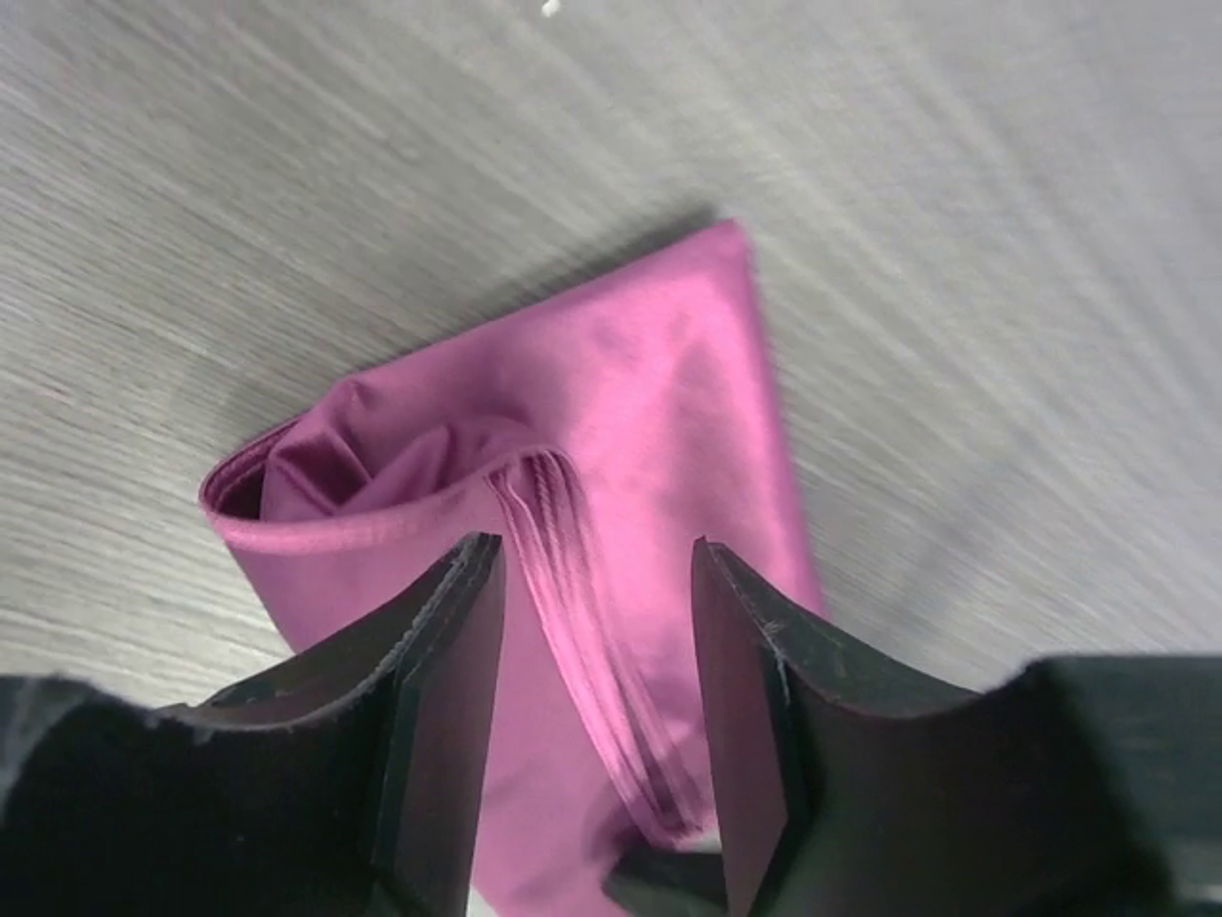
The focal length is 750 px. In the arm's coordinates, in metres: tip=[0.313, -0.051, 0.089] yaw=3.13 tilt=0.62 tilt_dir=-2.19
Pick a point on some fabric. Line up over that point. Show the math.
Fabric: pixel (596, 428)
Where the gripper would land: (513, 453)
Gap right in the image: about 0.027 m
Gap up in the image: about 0.001 m
Image right, in the arm's axes = (cos(yaw), sin(yaw)) = (cos(3.13), sin(3.13)) = (-1.000, 0.012)
Image up, in the arm's axes = (-sin(yaw), cos(yaw)) = (-0.012, -1.000)
Move = gap right * image right + gap up * image up = 0.027 * (-1.000, 0.012) + 0.001 * (-0.012, -1.000) = (-0.027, -0.001) m
Goal = tip + move = (0.313, -0.051) + (-0.027, -0.001) = (0.286, -0.052) m
Distance to move = sqrt((-0.027)^2 + (-0.001)^2) = 0.027 m
Lined up before moving (within 0.02 m)? 0.027 >= 0.02, so no
